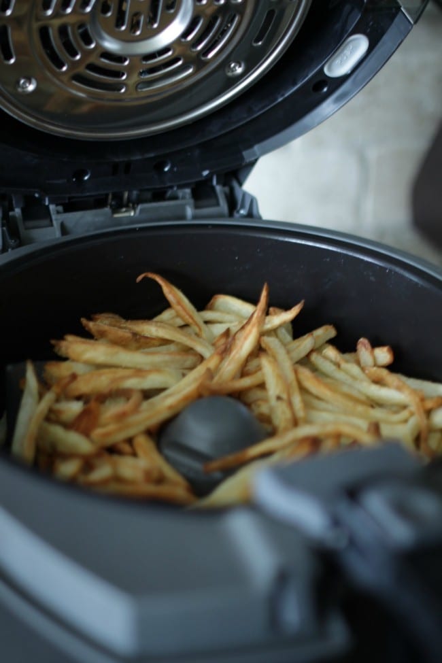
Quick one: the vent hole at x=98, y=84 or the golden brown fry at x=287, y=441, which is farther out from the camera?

the vent hole

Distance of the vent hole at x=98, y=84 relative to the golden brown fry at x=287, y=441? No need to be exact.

23 centimeters

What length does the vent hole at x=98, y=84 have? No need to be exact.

3 centimeters

